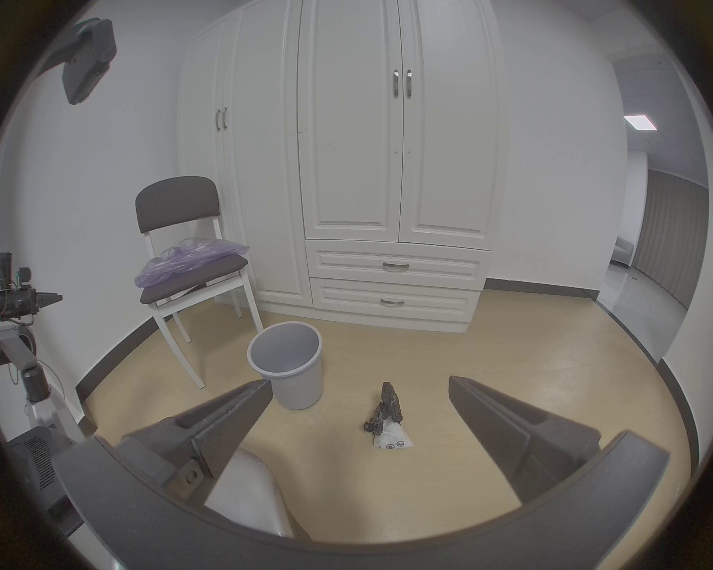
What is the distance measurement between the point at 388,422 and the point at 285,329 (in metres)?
0.44

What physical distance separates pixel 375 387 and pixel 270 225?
819 millimetres

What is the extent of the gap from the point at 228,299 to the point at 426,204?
4.158 feet

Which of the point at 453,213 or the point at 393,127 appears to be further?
the point at 453,213

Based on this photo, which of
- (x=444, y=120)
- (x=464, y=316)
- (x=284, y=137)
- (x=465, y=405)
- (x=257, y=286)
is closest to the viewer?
(x=465, y=405)

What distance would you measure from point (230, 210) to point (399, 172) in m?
0.80

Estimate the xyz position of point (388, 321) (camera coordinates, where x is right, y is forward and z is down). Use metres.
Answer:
(0.160, 0.945, 0.174)

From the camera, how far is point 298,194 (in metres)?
0.73

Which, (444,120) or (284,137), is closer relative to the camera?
(444,120)

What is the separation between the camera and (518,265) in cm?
116.6

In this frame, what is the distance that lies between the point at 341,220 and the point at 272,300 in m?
0.61

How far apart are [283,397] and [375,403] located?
1.013 feet

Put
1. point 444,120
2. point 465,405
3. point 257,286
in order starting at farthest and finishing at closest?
point 257,286 > point 444,120 > point 465,405

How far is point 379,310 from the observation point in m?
0.92

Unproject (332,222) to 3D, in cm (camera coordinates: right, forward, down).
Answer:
(-9.7, 76.0, -26.1)

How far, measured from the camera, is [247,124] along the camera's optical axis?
0.60 meters

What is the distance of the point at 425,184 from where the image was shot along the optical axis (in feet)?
2.05

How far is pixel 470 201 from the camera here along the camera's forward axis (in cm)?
61.6

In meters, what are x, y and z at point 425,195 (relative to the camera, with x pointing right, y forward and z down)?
(0.255, 0.644, -0.336)

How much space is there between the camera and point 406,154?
0.59 m

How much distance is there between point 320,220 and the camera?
0.77 metres

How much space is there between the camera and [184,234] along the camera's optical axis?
93.3cm

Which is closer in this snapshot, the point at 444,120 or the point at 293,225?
the point at 444,120
